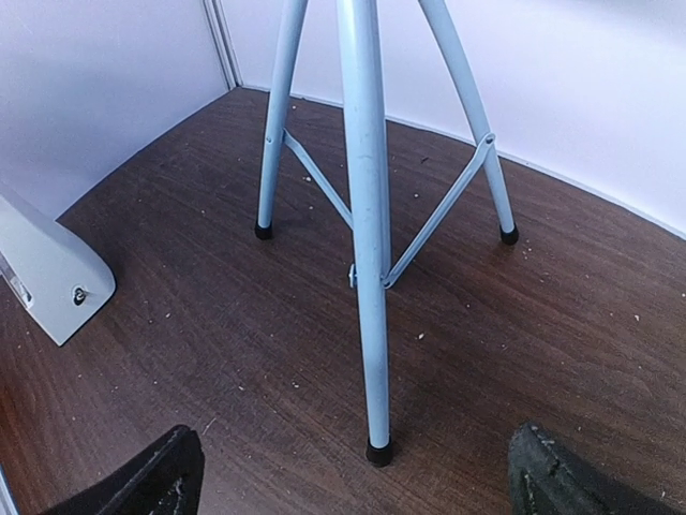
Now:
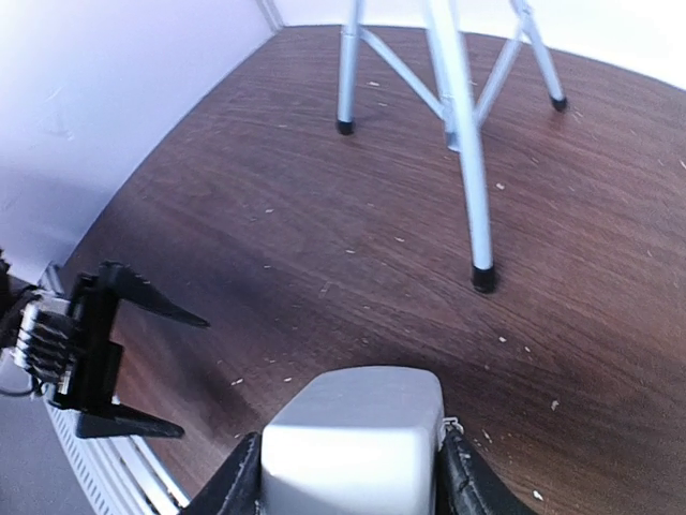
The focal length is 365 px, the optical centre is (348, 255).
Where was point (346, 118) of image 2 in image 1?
[264, 224]
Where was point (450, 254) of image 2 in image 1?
[348, 413]
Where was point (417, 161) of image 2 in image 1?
[333, 290]
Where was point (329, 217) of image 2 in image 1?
[226, 340]
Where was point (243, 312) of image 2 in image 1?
[126, 427]
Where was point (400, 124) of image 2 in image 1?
[324, 238]
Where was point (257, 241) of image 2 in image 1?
[150, 349]
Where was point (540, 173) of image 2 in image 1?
[471, 323]
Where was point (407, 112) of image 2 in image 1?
[336, 223]
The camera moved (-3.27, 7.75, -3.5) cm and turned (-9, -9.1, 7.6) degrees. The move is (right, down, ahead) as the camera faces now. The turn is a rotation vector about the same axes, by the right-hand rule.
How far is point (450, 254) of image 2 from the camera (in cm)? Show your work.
Match in image 1: (348, 413)
Lens distortion: too large to triangulate
Depth ~ 31.2 cm
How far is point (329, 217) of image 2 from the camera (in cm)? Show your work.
Match in image 1: (226, 340)
Lens distortion: too large to triangulate
Depth ~ 37.6 cm
